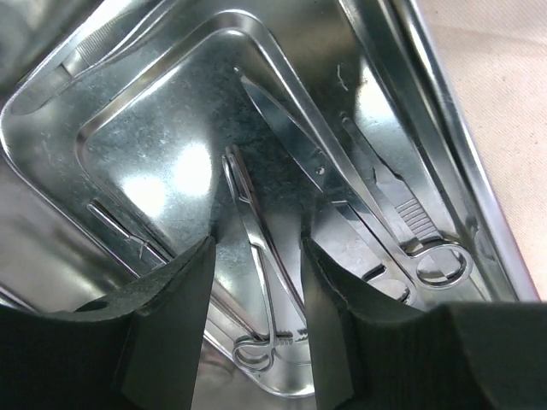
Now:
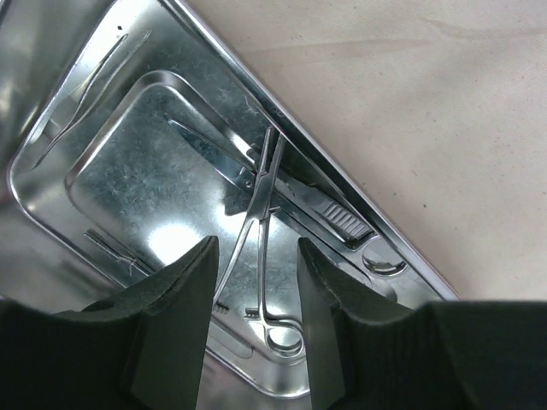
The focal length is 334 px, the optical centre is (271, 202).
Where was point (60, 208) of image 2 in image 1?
[63, 168]
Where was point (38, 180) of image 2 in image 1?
[40, 128]
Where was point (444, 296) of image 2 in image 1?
hidden
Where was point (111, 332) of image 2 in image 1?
on the gripper
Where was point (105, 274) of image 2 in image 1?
[108, 253]
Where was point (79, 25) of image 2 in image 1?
out of view
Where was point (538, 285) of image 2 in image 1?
out of view
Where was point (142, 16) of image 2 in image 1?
out of view
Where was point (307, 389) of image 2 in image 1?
[313, 389]
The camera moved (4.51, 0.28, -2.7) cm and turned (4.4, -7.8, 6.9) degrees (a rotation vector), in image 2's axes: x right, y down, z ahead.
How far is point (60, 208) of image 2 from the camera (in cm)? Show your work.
Match in image 1: (63, 168)
Lens distortion: small
With the camera's turn undone = (63, 168) rotated by (-4.4, 7.8, -6.9) degrees = (121, 216)
Parallax in x = 121 - 60 = 61 px
Pixels from centre = 121 - 271 = -150 px
Depth = (focal length * move right - pixels from centre * move ahead) / parallax = (334 * 4.51 - (-150) * (-2.7)) / 61 = (1506.34 - 405) / 61 = 1101.34 / 61 = 18.1 cm
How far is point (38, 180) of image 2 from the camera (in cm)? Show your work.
Match in image 1: (40, 128)
Lens distortion: small
With the camera's turn undone = (40, 128) rotated by (-4.4, 7.8, -6.9) degrees = (99, 182)
Parallax in x = 99 - 38 = 61 px
Pixels from centre = 99 - 271 = -172 px
Depth = (focal length * move right - pixels from centre * move ahead) / parallax = (334 * 4.51 - (-172) * (-2.7)) / 61 = (1506.34 - 464.4) / 61 = 1041.94 / 61 = 17.1 cm
